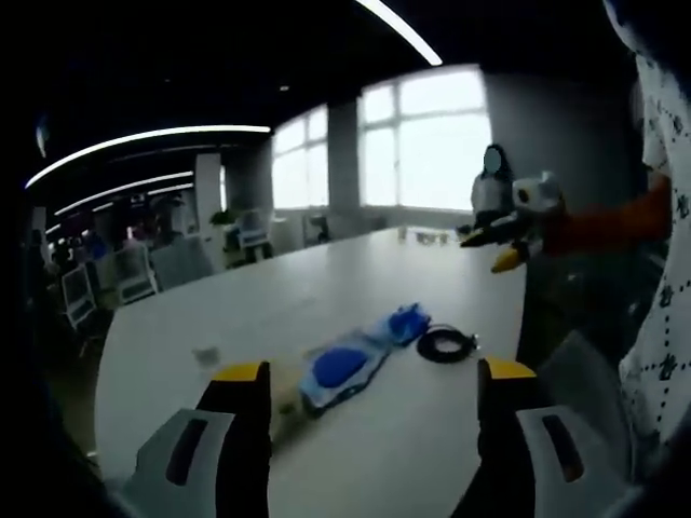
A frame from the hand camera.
Input: Distance of the spot at pixel (503,139) from the lens (centimeters)? Answer in JSON.
Output: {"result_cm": 170}
Input: I'd like to know the distance between the spot at pixel (366,187) and the spot at pixel (449,376). In centimeters, please. Answer in JSON.
Output: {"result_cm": 287}
Input: Estimate how far the spot at pixel (504,207) lies from the spot at pixel (503,139) in the physical scene. In centimeters, please. Answer in JSON.
Output: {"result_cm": 74}
Input: Camera-to-spot at pixel (366,187) range (centimeters)? Answer in JSON.
Output: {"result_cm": 294}
